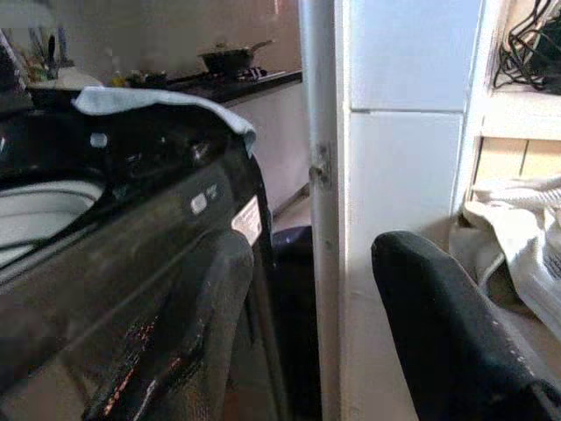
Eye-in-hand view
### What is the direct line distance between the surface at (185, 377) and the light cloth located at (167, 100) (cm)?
42.2 cm.

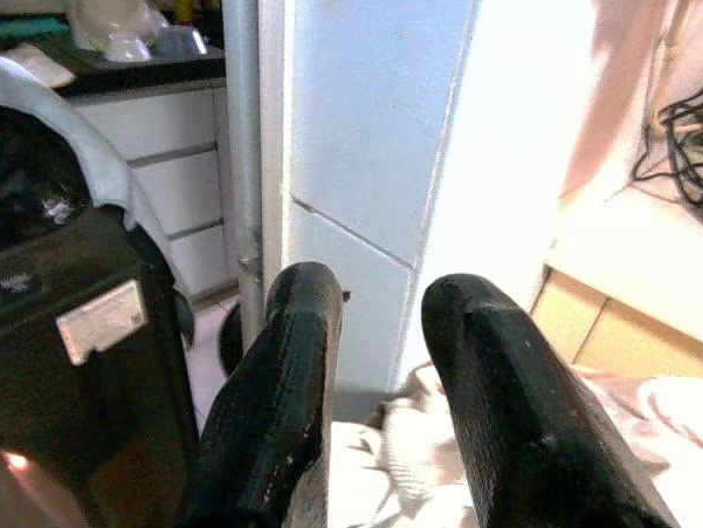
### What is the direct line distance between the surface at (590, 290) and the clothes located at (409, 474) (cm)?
31.0 cm.

